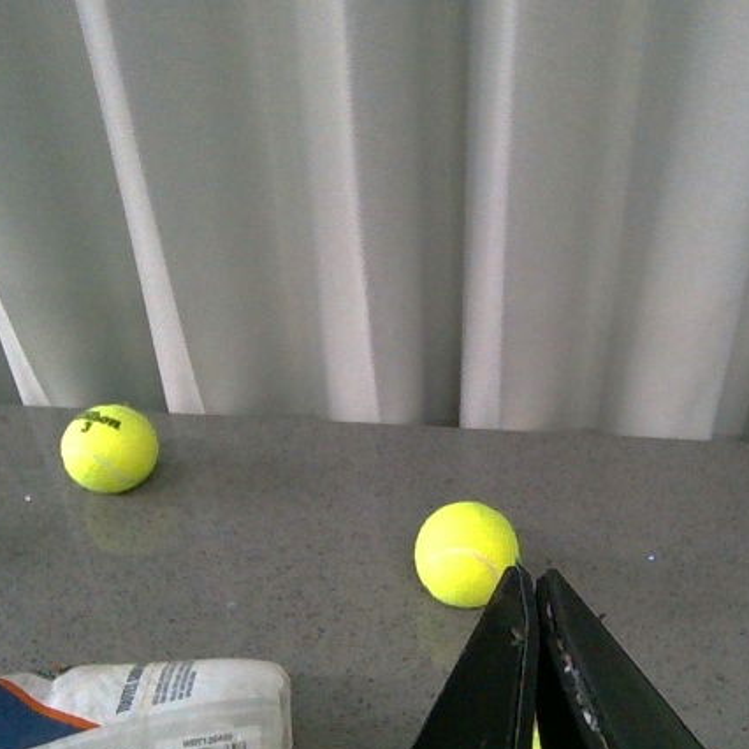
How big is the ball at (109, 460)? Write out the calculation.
True size: about 6.9 cm
Opposite edges: (109, 405), (109, 493)
Apparent size = 493 - 405 = 88 px
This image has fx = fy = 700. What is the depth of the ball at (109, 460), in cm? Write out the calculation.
Depth = focal length * true size / apparent size = 700 * 6.9 / 88 = 54.9 cm
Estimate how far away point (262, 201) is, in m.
0.576
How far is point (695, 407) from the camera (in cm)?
64.0
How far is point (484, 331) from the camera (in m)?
0.602
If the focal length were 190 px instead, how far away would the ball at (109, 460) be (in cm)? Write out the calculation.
Depth = focal length * true size / apparent size = 190 * 6.9 / 88 = 14.9 cm
